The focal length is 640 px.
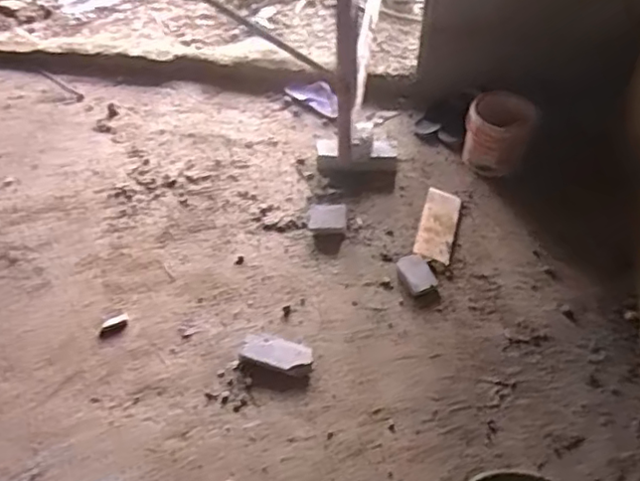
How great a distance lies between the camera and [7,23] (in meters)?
2.34

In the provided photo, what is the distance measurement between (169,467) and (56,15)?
1794 millimetres

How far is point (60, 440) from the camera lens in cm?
141.4

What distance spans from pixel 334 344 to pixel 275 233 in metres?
0.39

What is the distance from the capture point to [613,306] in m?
1.58

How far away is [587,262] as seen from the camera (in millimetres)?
1676

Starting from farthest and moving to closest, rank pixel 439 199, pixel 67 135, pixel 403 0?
pixel 403 0, pixel 67 135, pixel 439 199

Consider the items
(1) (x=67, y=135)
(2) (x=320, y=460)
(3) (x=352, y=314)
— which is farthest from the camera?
(1) (x=67, y=135)

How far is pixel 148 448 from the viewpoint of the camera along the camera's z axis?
1399mm

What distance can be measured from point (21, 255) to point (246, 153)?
2.322ft

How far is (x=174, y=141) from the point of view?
2010 millimetres

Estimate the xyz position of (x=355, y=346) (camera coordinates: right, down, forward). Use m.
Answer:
(0.086, 0.258, 1.546)

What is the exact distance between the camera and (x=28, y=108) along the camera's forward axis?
210.8cm

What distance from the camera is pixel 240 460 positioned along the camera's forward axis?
1.38m

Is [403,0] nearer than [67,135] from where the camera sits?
No

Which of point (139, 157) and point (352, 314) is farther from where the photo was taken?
point (139, 157)

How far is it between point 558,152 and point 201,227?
1.09 m

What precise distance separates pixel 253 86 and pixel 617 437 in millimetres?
1566

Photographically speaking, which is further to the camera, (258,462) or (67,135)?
(67,135)

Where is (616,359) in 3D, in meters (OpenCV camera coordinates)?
(0.697, 0.279, 1.492)

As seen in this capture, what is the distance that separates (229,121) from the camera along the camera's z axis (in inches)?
80.49

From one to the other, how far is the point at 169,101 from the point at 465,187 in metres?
0.99

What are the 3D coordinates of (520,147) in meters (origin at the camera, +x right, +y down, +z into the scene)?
(0.568, -0.264, 1.802)
